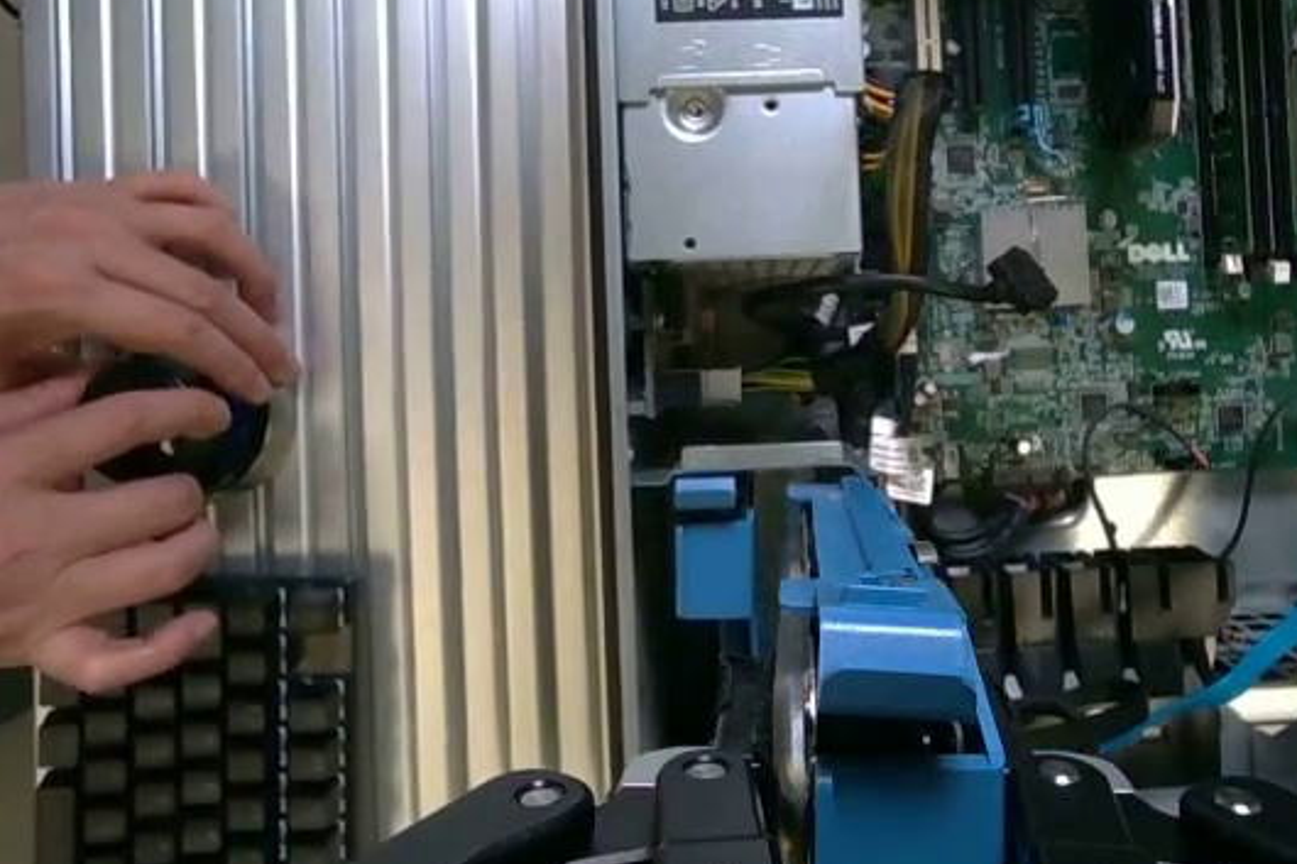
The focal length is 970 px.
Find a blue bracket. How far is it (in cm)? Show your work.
Location: (909, 821)
Edge pixels: (817, 701), (982, 681)
Apparent size = √((982 - 817)² + (701 - 681)²) = 166 px
Real size ≈ 1.8 cm
Distance = focal length · real size / apparent size = 970 · 1.8 / 166 = 10.5 cm
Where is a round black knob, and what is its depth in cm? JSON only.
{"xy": [219, 461], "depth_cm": 38.3}
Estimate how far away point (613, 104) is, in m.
0.26
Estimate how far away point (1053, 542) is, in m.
0.42
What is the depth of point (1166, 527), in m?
0.42
